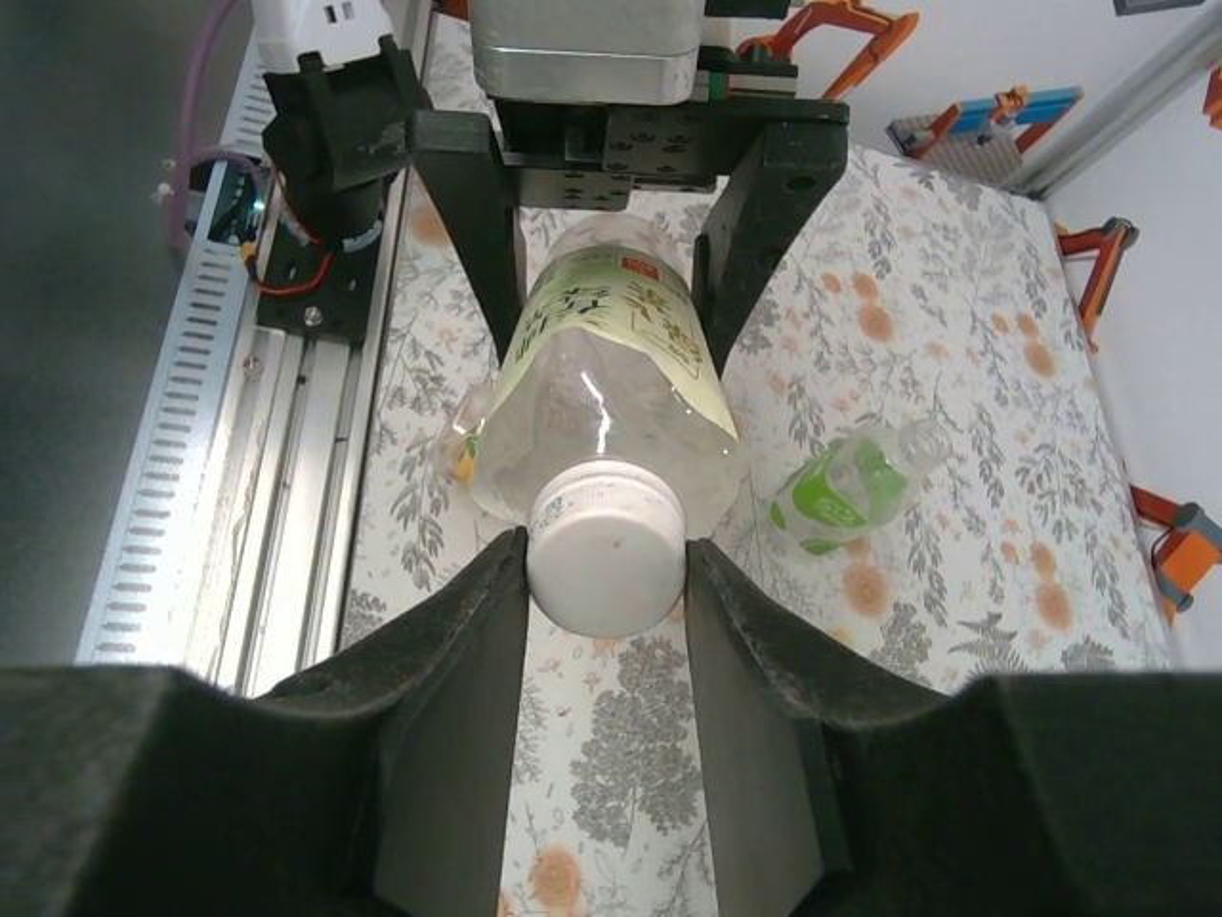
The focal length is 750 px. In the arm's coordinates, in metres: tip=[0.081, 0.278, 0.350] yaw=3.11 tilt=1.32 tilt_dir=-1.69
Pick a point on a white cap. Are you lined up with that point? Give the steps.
White cap: at (606, 547)
Spot straight below the gripper: (605, 552)
Gap right in the image ≈ -0.003 m
Gap up in the image ≈ -0.002 m
Image right, in the arm's axes = (cos(yaw), sin(yaw)) = (cos(3.11), sin(3.11)) = (-1.000, 0.032)
Image up, in the arm's axes = (-sin(yaw), cos(yaw)) = (-0.032, -1.000)
Move = gap right × image right + gap up × image up = -0.003 × (-1.000, 0.032) + (-0.002) × (-0.032, -1.000) = (0.003, 0.002) m
New position = tip + move = (0.081, 0.278) + (0.003, 0.002) = (0.084, 0.280) m
Length of the move = √(0.003² + 0.002²) = 0.004 m
Lined up (within 0.02 m)? 0.004 < 0.02, so yes
